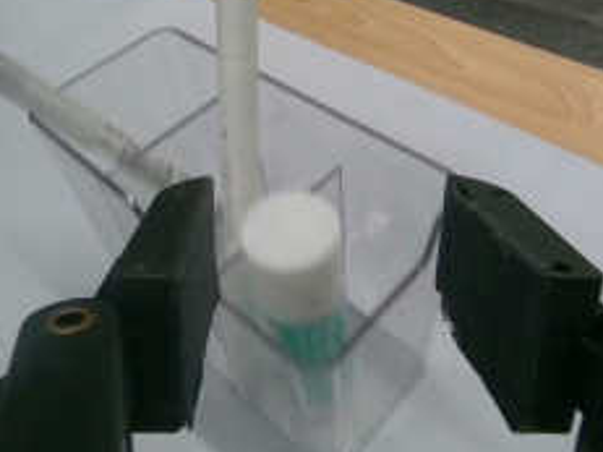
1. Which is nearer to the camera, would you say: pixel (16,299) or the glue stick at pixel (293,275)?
The glue stick at pixel (293,275).
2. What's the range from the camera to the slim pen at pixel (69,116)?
About 17.5 cm.
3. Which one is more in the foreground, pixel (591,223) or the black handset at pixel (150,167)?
Not visible.
